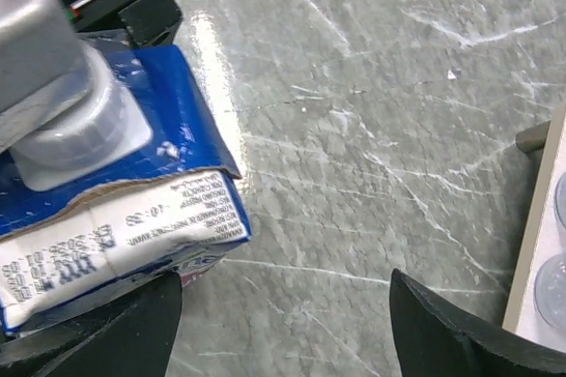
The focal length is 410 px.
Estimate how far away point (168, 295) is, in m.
0.14
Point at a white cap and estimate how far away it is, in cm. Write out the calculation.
Position in the image: (85, 134)
Opposite edges: (51, 167), (113, 76)
Apparent span = sqrt((113 - 51)^2 + (167 - 76)^2) = 110 px
Actual span ≈ 2.6 cm
Depth = focal length * actual span / apparent span = 410 * 2.6 / 110 = 9.7 cm
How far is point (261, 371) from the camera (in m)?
0.34
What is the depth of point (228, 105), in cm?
34.4
